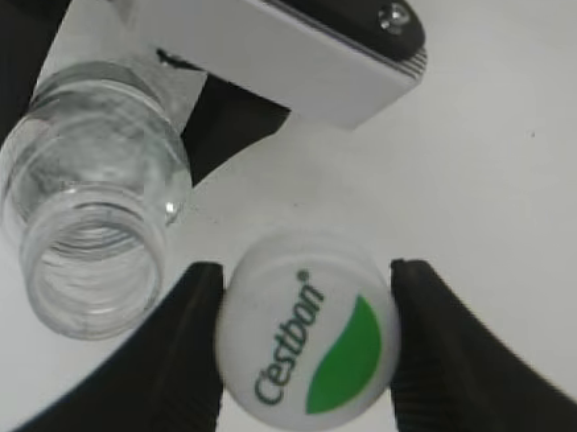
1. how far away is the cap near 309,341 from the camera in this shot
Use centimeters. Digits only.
9.9
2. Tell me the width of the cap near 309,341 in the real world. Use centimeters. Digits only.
2.8
